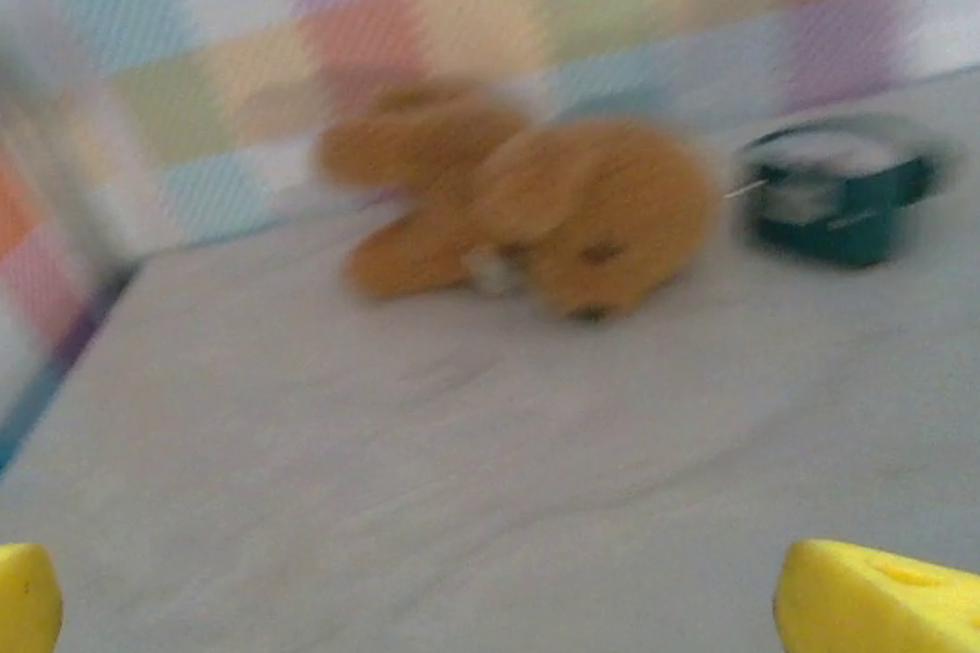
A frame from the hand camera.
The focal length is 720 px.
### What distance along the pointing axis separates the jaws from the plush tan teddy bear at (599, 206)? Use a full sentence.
Depth-wise, along the approach, the plush tan teddy bear at (599, 206) lies in front of the fingers by 291 mm.

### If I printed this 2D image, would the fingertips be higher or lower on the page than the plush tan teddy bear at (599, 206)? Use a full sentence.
In the 2D image, the fingertips appear lower than the plush tan teddy bear at (599, 206).

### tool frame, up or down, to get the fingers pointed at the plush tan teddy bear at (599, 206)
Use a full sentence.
For pointing at the plush tan teddy bear at (599, 206), the required vertical shift in the gripper's own frame is down.

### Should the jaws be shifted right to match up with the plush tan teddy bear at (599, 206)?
Yes

